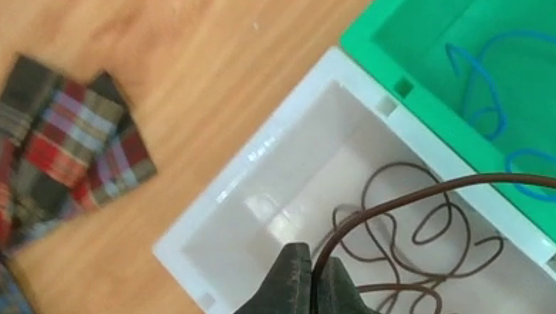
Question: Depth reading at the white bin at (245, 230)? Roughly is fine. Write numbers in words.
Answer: Three hundred one millimetres.

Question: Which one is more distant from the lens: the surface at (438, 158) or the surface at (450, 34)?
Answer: The surface at (450, 34).

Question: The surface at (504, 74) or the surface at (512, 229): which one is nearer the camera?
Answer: The surface at (512, 229).

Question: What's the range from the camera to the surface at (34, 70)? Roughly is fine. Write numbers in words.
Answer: Three hundred ninety-three millimetres.

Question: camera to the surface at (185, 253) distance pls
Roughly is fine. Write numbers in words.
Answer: Two hundred sixty-nine millimetres.

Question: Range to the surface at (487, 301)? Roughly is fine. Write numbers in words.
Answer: Two hundred ninety-two millimetres.

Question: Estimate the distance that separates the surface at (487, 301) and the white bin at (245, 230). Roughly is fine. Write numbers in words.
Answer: One hundred twenty-four millimetres.

